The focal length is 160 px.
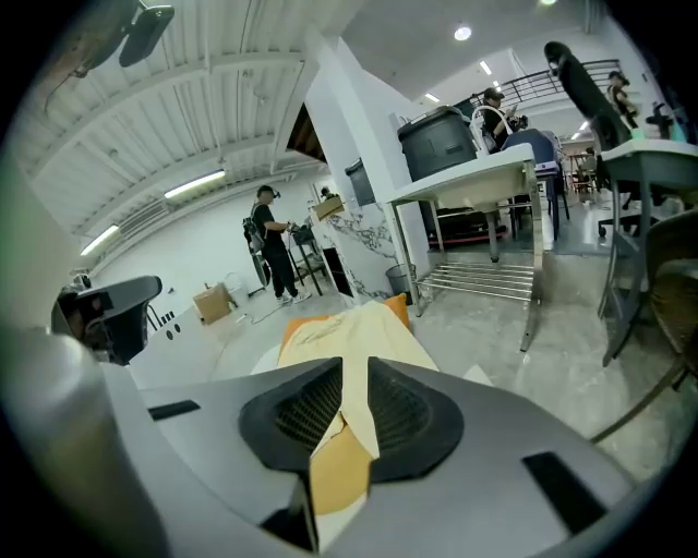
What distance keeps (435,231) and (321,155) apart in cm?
312.0

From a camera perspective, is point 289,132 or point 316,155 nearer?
point 289,132

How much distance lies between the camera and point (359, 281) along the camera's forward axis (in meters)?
1.17

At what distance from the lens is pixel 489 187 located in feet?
1.53

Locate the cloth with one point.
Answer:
(340, 463)

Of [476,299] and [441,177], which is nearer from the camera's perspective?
[441,177]

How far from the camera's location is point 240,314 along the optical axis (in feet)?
8.57

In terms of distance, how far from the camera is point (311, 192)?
4.34 m

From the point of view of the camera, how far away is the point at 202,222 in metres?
3.00

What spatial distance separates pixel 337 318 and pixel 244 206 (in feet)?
14.30

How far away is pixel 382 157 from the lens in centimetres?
98.7

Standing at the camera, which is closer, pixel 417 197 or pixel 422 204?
pixel 417 197

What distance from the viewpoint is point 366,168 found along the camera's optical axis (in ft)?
3.73

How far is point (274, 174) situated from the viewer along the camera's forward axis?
3.44m

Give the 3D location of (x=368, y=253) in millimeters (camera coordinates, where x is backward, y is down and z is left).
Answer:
(-1187, -171, -115)

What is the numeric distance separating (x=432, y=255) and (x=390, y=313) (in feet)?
3.10

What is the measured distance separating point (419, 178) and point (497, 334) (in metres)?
1.20

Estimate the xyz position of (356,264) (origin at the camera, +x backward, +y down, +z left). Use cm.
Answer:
(-114.5, -8.8, -2.7)
